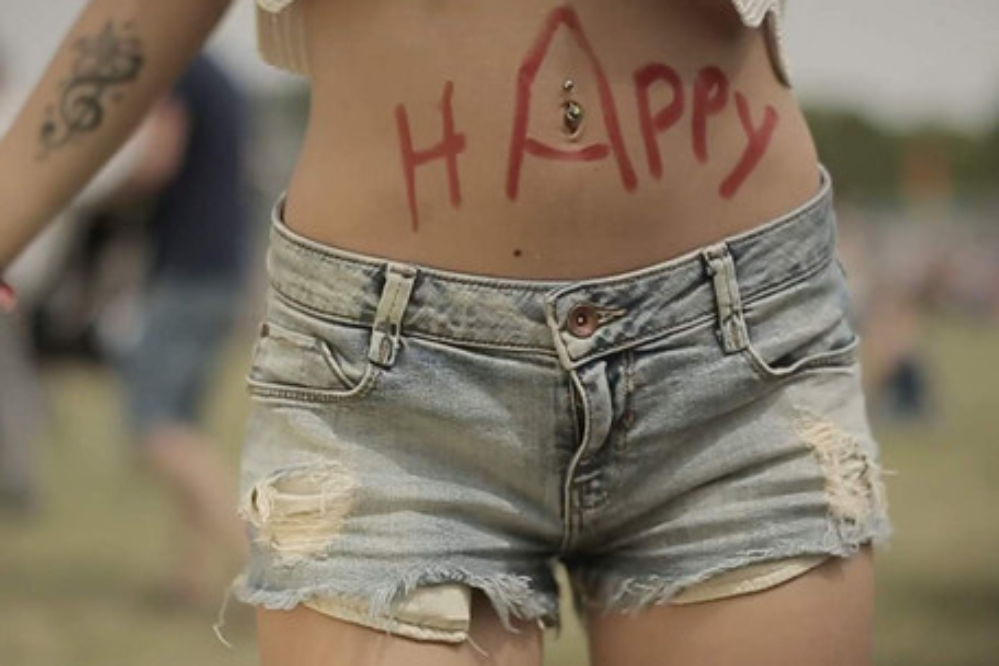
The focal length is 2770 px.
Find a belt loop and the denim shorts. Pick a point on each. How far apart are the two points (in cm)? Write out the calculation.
Belt loop: at (728, 299), depth ~ 157.0 cm
Denim shorts: at (555, 430), depth ~ 155.9 cm
Difference across the image ~ 12.3 cm
Depth difference = 157.0 - 155.9 = 1.1 cm
Distance = sqrt(difference across the image**2 + depth difference**2) = sqrt(12.3**2 + 1.1**2) = 12.3 cm
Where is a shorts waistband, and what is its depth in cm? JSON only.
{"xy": [553, 301], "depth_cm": 154.6}
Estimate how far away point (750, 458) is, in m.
1.593
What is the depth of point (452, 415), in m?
1.556
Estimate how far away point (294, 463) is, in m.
1.579
